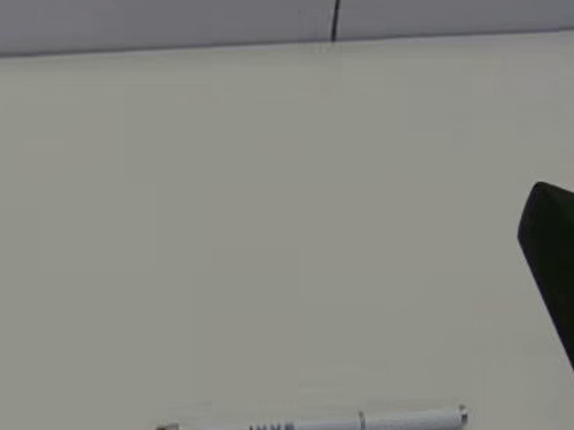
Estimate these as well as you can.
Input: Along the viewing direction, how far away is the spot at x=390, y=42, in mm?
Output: The spot at x=390, y=42 sits about 654 millimeters away.
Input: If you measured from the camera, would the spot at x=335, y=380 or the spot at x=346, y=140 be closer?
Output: That would be the spot at x=335, y=380.
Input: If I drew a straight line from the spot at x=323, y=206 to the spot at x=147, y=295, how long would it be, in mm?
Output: Looks like 121 millimeters.
